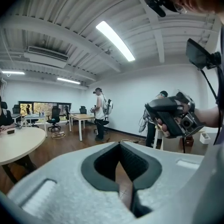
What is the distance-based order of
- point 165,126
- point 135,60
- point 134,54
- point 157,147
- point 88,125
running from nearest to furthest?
point 165,126 < point 157,147 < point 134,54 < point 135,60 < point 88,125

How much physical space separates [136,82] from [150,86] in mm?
575

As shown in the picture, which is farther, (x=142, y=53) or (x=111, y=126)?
(x=111, y=126)

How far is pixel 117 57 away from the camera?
2.01 meters

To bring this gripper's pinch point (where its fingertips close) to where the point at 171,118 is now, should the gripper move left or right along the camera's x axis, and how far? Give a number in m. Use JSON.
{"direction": "right", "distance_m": 0.115}

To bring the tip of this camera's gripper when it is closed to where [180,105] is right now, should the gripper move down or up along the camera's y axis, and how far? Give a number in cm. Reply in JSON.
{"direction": "up", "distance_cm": 6.6}

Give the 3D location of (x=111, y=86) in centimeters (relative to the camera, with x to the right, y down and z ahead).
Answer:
(-2.4, -119.8, 297.0)

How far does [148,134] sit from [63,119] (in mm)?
4976

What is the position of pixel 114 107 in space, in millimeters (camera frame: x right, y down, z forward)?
(123, -185, 2906)

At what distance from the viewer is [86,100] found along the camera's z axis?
439.8 cm

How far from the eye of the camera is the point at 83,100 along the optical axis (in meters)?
4.72

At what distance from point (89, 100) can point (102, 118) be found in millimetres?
2622

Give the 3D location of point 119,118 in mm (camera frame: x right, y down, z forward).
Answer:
(321, 270, 2771)

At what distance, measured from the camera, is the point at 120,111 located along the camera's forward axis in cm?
274.6

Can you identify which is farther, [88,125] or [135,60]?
[88,125]

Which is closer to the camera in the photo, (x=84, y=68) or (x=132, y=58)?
(x=132, y=58)

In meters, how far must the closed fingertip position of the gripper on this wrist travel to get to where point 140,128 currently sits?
1.68

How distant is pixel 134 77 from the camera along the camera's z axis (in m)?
2.25

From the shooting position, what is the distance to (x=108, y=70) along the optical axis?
2964 mm

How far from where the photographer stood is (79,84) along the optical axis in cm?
422.4

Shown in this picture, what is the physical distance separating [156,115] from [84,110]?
3.72 m

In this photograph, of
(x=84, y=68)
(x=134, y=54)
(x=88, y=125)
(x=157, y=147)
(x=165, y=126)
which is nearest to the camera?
(x=165, y=126)

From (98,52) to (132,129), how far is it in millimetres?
2860

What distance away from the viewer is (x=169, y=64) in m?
1.36

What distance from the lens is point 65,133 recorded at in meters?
2.37

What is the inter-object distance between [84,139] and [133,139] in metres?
1.65

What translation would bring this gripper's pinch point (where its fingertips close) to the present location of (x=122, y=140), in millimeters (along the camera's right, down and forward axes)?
(329, 909, 2007)
